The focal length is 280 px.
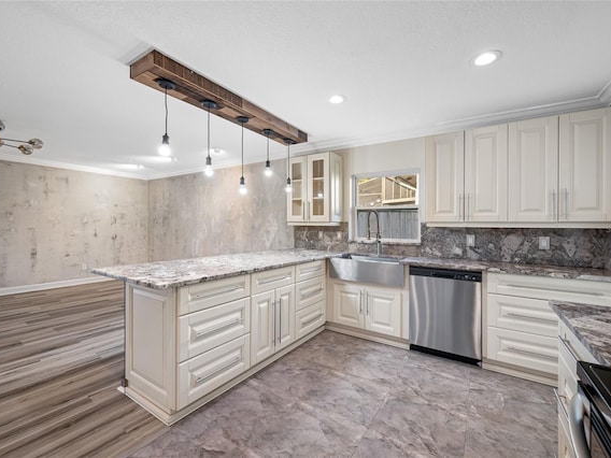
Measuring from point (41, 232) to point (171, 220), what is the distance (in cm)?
226

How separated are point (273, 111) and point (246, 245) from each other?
2.74 metres

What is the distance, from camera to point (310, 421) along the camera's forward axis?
190cm

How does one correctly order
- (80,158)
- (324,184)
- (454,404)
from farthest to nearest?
(80,158) → (324,184) → (454,404)

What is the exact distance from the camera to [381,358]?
281 centimetres

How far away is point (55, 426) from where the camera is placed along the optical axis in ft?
5.92

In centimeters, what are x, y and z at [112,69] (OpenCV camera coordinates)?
(-150, -124, 215)

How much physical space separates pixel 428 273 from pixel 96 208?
6.63 m

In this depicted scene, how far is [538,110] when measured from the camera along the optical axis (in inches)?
109

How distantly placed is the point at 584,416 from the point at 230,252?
16.7 feet

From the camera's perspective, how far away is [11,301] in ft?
14.6

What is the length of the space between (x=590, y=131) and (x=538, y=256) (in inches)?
46.6

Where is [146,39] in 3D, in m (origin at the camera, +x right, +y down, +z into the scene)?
(-1.01, -1.20, 1.76)

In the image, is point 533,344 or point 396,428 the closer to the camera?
point 396,428

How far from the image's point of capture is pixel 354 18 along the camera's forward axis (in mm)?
1607

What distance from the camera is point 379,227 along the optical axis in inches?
147

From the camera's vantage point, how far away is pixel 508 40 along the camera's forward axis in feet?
5.85

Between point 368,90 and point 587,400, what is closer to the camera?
point 587,400

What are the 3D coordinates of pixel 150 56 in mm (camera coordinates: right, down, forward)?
(-1070, -1185, 1910)

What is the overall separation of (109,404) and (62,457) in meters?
0.47

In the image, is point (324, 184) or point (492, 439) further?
point (324, 184)

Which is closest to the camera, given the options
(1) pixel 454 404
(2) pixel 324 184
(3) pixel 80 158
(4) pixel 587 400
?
(4) pixel 587 400

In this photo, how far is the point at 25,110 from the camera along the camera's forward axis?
291 centimetres
